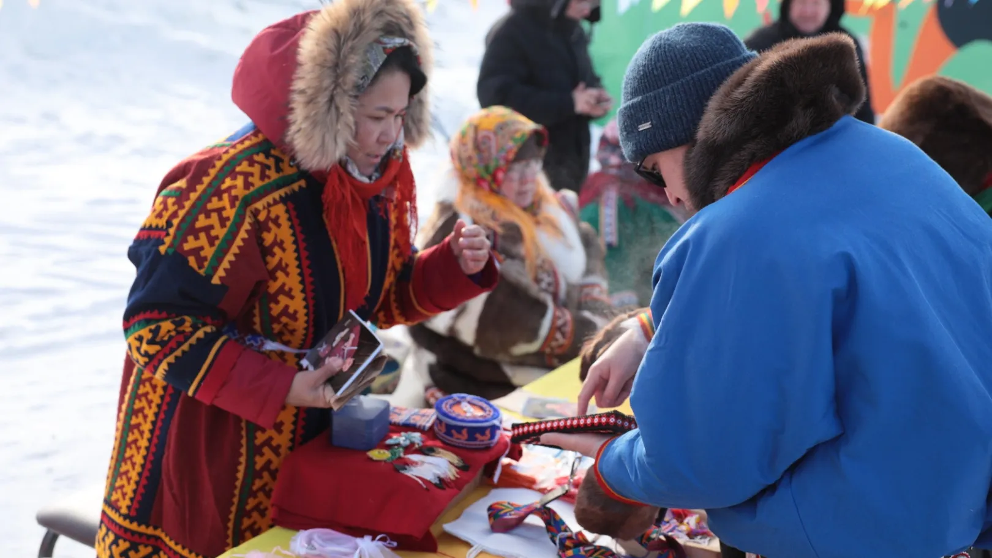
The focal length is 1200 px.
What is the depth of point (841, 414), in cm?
141.3
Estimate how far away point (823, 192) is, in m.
1.396
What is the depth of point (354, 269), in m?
2.048
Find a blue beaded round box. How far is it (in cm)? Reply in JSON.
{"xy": [467, 421], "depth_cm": 205.3}
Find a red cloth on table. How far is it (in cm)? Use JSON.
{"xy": [367, 492], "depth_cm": 187.1}
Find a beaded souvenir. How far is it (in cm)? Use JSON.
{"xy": [572, 426], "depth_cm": 175.9}
